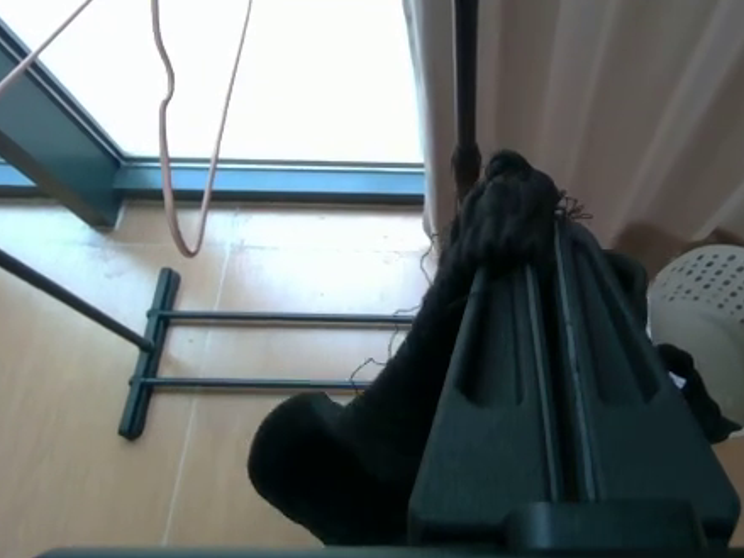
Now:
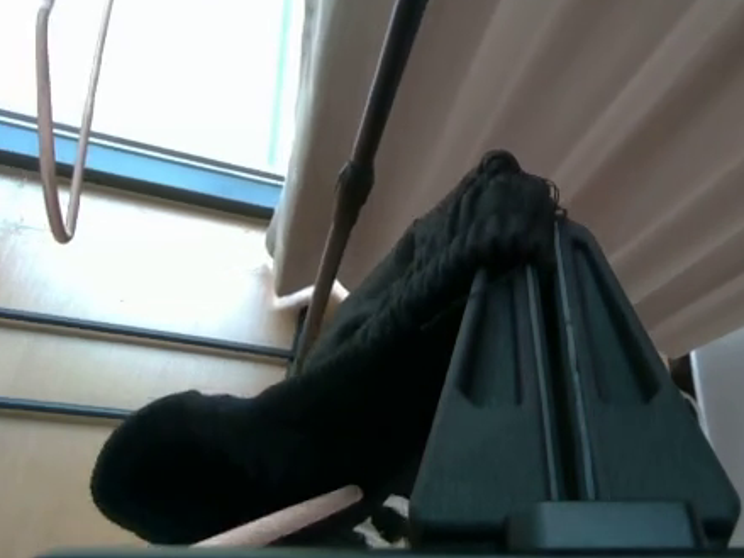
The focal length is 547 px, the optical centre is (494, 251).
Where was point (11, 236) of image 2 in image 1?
[237, 256]
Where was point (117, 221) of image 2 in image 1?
[306, 229]
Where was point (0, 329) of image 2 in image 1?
[246, 328]
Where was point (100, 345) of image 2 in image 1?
[314, 331]
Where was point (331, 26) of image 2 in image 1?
[425, 28]
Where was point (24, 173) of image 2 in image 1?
[235, 205]
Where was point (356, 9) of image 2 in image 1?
[442, 7]
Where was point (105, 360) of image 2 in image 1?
[319, 343]
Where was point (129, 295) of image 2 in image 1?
[326, 289]
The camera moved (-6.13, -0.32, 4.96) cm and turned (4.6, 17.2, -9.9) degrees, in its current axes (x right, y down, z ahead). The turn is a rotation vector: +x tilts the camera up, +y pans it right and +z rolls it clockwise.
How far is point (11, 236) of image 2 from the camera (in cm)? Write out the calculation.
Same point in image 1: (237, 256)
Lens distortion: too large to triangulate
Estimated depth ≈ 102.2 cm
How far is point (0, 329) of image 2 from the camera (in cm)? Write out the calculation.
Same point in image 1: (246, 328)
Lens distortion: too large to triangulate
Estimated depth ≈ 95.4 cm
